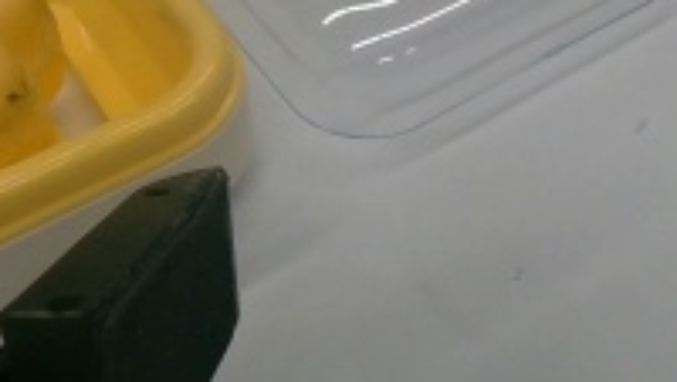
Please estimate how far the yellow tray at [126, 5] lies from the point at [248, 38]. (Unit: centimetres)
3.4 centimetres
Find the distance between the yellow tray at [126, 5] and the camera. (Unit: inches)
6.7 inches
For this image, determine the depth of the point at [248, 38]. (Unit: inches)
7.6 inches
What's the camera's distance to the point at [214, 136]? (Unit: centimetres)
13.9 centimetres
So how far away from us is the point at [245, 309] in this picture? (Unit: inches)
5.9 inches
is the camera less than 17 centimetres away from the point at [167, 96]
yes
